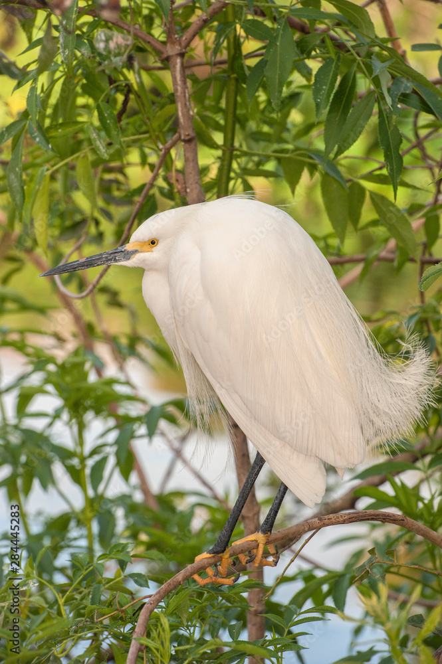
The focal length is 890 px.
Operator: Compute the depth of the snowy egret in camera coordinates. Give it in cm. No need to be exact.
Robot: 80cm
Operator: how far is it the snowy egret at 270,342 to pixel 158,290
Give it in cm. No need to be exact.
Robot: 14cm
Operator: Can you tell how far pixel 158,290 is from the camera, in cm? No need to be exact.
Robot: 88cm
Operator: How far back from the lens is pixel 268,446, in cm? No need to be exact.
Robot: 80cm
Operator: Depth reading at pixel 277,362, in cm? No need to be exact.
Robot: 80cm
